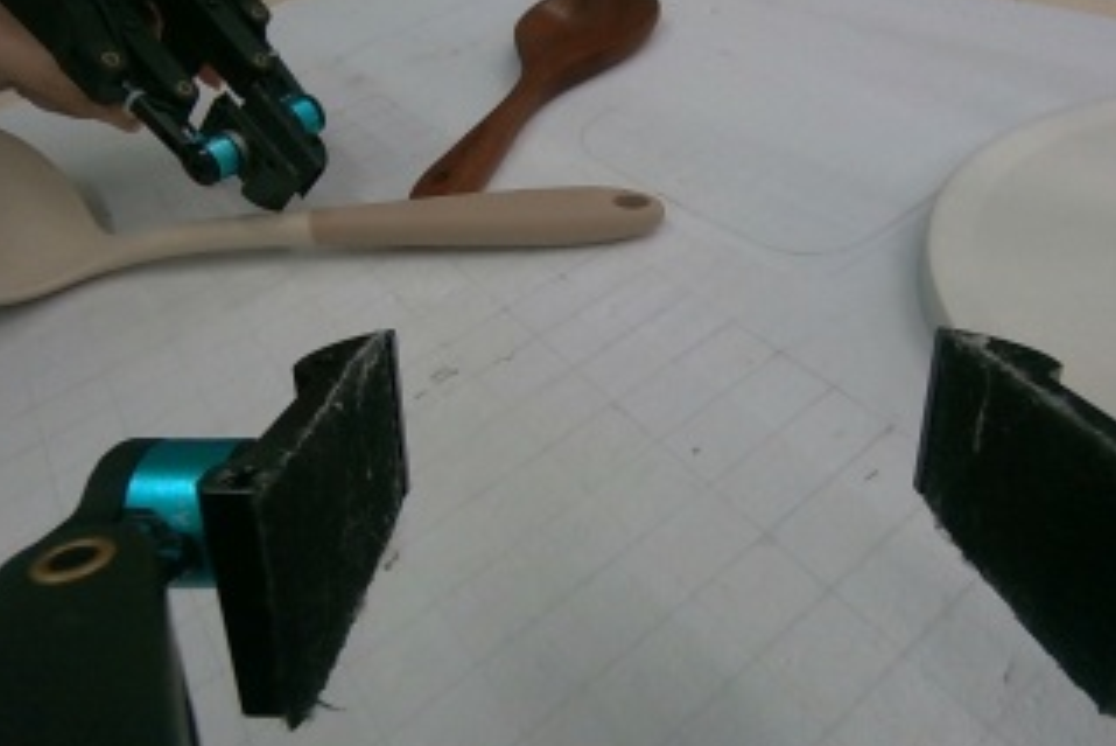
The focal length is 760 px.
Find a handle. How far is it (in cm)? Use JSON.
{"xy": [561, 215], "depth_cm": 26.9}
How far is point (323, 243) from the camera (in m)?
0.29
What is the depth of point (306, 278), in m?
0.29
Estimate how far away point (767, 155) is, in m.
0.30
